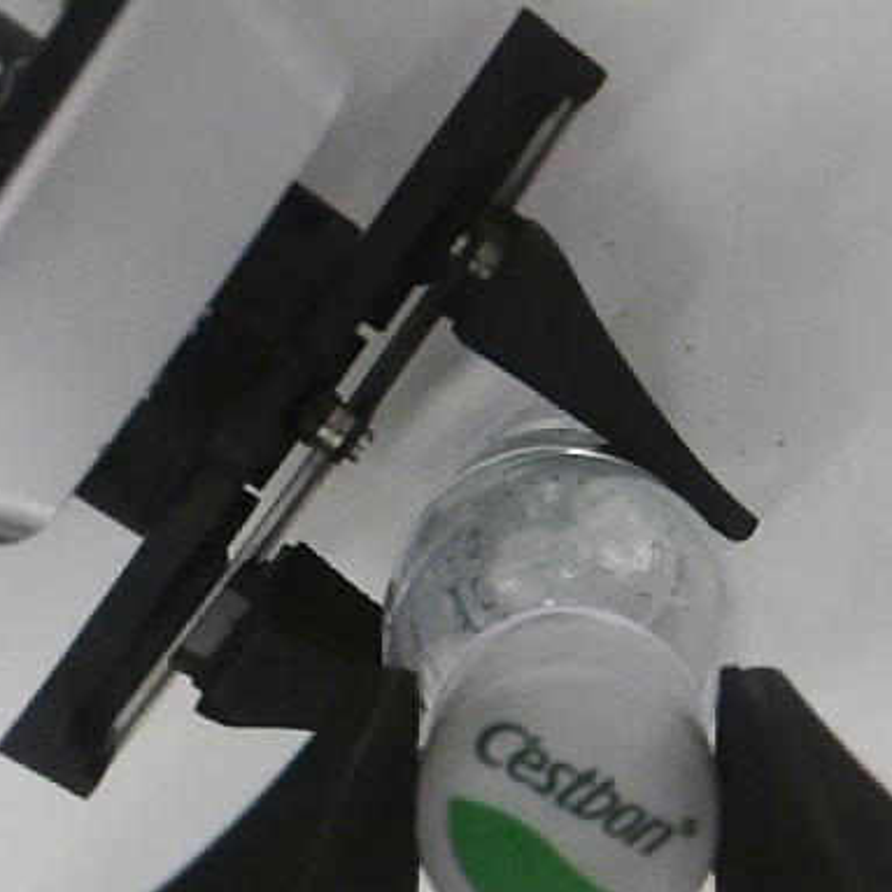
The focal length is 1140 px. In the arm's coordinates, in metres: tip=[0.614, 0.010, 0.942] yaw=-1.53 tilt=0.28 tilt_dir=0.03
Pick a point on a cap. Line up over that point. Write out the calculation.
Cap: pixel (567, 804)
Going straight down, the gripper lands at: (572, 756)
Gap right in the picture ≈ -0.001 m
Gap up in the picture ≈ -0.001 m
Picture right, in the arm's axes = (cos(yaw), sin(yaw)) = (cos(-1.53), sin(-1.53)) = (0.041, -0.999)
Picture up, in the arm's axes = (-sin(yaw), cos(yaw)) = (0.999, 0.041)
Move = gap right × picture right + gap up × picture up = -0.001 × (0.041, -0.999) + (-0.001) × (0.999, 0.041) = (-0.001, 0.001) m
Goal = tip + move = (0.614, 0.010) + (-0.001, 0.001) = (0.613, 0.011) m
Length of the move = √((-0.001)² + 0.001²) = 0.001 m
Lined up before moving (within 0.02 m)? 0.001 < 0.02, so yes
